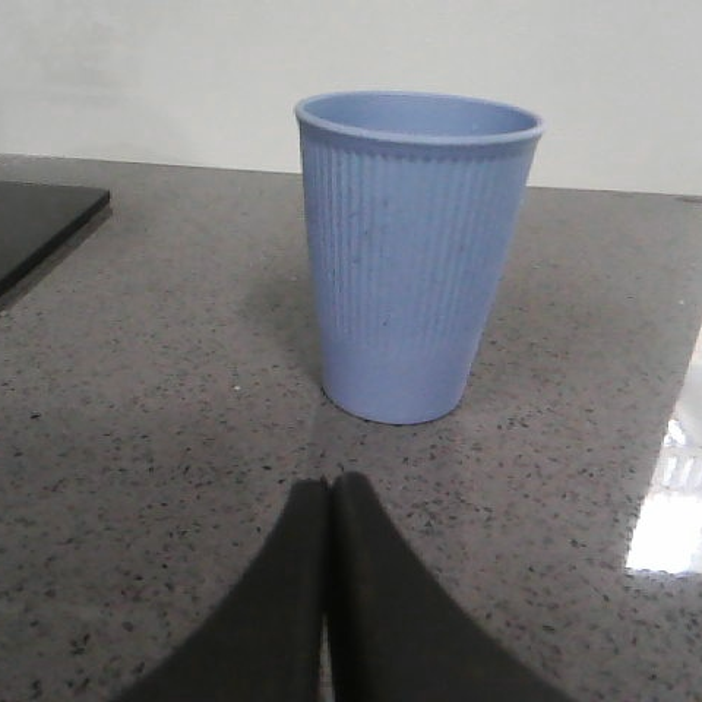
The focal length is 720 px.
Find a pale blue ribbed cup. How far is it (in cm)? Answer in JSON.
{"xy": [416, 253], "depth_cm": 22.4}
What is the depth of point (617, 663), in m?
0.180
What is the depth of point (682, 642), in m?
0.187
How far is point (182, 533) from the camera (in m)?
0.211
